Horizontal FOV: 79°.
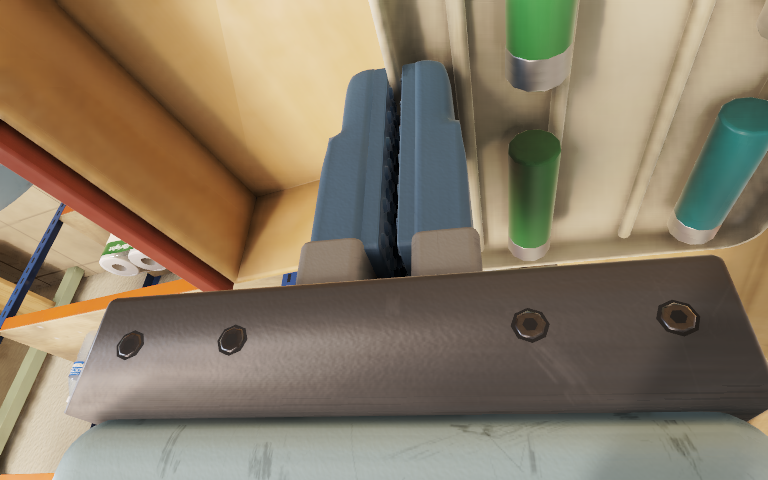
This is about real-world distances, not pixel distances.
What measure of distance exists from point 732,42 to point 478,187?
0.234 feet

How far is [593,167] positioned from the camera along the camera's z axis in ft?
0.478

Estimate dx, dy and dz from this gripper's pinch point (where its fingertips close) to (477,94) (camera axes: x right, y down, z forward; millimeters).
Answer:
(18, -7, -4)

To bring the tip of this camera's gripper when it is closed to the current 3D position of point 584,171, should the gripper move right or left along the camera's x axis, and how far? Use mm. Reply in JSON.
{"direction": "right", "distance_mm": 56}

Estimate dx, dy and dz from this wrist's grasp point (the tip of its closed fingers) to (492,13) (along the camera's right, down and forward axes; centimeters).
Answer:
(1.8, -1.9, -2.2)

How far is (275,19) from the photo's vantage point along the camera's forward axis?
30.3cm

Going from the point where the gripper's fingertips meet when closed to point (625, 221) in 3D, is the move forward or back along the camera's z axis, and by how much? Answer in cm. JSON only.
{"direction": "forward", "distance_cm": 3.5}

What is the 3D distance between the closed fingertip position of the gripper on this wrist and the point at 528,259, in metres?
0.067

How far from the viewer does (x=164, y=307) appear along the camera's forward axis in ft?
0.252

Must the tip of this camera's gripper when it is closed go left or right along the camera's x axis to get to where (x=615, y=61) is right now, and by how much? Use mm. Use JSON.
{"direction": "right", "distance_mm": 50}

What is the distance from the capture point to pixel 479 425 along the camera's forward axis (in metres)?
0.057

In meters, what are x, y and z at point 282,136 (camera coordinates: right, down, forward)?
(-0.084, -0.086, 0.388)

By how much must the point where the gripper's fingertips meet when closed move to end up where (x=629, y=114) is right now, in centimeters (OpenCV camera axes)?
(6.0, -0.3, 0.1)

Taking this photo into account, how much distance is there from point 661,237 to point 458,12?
119 millimetres

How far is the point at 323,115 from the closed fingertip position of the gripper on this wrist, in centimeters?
25.5

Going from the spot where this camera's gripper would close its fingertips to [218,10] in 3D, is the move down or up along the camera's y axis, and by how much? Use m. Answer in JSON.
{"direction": "up", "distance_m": 0.115}

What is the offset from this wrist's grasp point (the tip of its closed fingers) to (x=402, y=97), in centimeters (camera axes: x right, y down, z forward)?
(-0.3, 0.0, -2.3)

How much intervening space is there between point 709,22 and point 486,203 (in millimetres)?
77

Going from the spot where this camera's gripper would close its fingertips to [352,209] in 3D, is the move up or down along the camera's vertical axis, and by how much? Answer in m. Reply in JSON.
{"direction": "down", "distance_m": 0.026}

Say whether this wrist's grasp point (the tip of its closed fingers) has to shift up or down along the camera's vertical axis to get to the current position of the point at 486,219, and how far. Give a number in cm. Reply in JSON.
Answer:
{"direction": "down", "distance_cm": 2.4}
